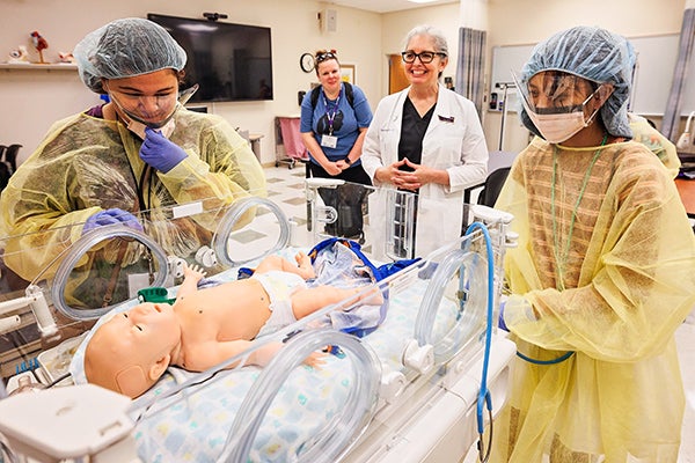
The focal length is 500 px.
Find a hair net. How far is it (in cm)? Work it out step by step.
Position in the image: (590, 66)
Edge pixels: (541, 42), (629, 95)
Span in pixels = √((629 − 541)² + (95 − 42)²) = 103 px
Actual span ≈ 22.9 cm
Depth = focal length × actual span ÷ span in pixels = 500 × 22.9 ÷ 103 = 111.2 cm
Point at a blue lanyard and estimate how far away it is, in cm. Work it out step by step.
Position in the image: (329, 114)
Edge pixels: (329, 134), (341, 88)
Span in pixels = √((341 − 329)² + (134 − 88)²) = 48 px
Actual span ≈ 25.9 cm
Depth = focal length × actual span ÷ span in pixels = 500 × 25.9 ÷ 48 = 269.8 cm
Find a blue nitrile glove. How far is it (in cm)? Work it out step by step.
Position in the image: (111, 220)
Edge pixels: (85, 222), (137, 219)
Span in pixels = √((137 − 85)² + (222 − 219)²) = 52 px
Actual span ≈ 12.6 cm
Depth = focal length × actual span ÷ span in pixels = 500 × 12.6 ÷ 52 = 121.2 cm
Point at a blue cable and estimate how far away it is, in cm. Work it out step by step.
Position in the image: (489, 329)
Edge pixels: (482, 433), (487, 229)
Span in pixels = √((487 − 482)² + (433 − 229)²) = 204 px
Actual span ≈ 40.3 cm
Depth = focal length × actual span ÷ span in pixels = 500 × 40.3 ÷ 204 = 98.8 cm
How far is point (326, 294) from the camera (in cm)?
116.9
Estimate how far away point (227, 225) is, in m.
1.439
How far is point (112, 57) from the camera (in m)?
1.206
